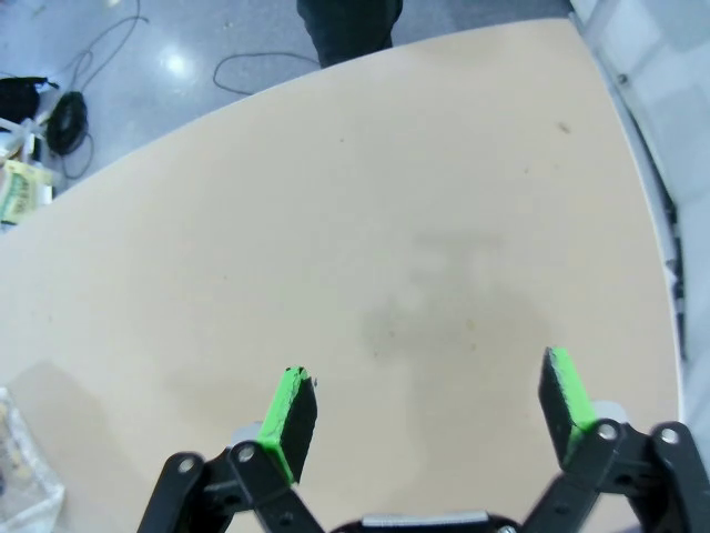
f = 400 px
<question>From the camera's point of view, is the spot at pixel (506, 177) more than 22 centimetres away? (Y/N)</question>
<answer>Y</answer>
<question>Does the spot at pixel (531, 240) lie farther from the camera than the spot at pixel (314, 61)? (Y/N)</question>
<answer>N</answer>
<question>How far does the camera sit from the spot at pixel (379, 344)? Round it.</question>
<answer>The spot at pixel (379, 344) sits about 42 centimetres away.</answer>
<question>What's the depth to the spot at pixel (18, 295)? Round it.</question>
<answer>Close to 43 centimetres.</answer>
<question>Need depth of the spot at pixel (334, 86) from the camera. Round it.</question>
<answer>43 centimetres.</answer>
